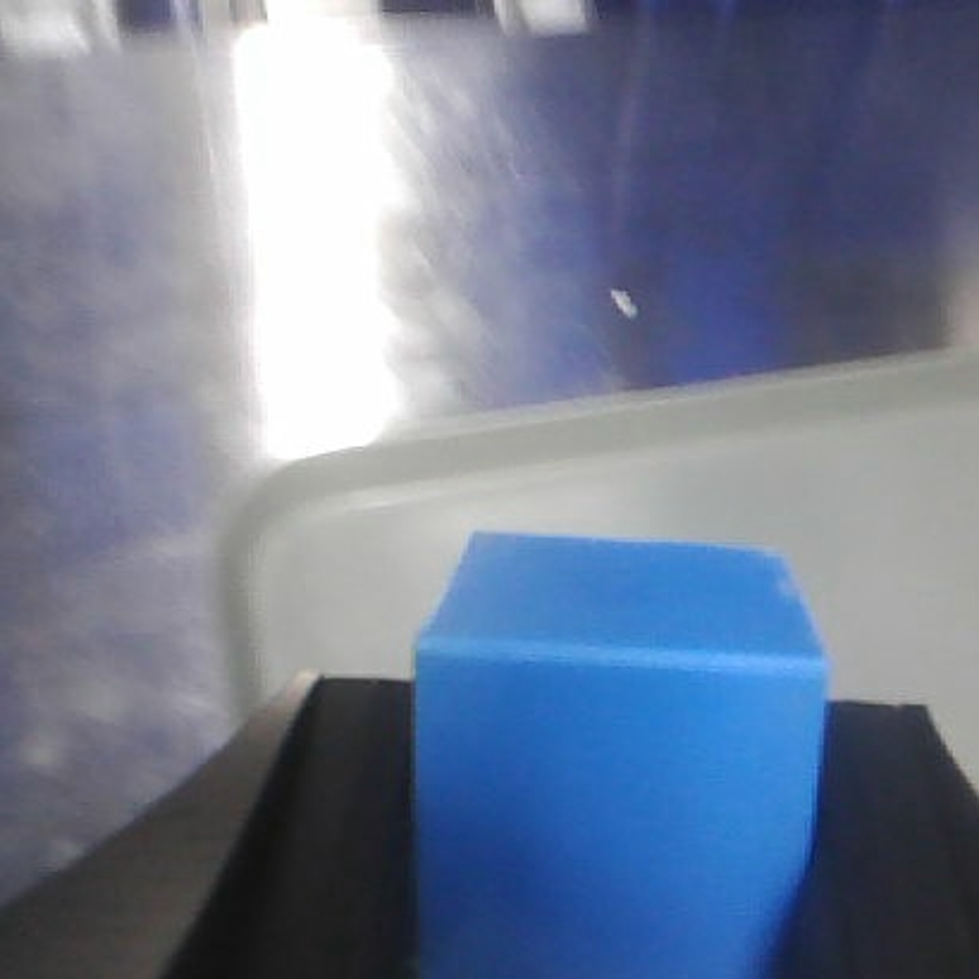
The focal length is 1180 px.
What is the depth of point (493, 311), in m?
0.330
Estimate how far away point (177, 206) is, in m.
0.329
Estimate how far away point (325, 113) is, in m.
0.350
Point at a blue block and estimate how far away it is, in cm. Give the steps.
Location: (624, 693)
Edges: (415, 763), (816, 784)
Size in the image = √((816 - 415)² + (784 - 763)²) = 402 px
Physical size ≈ 3.2 cm
Depth = focal length × physical size / size in the image = 1180 × 3.2 / 402 = 9.4 cm
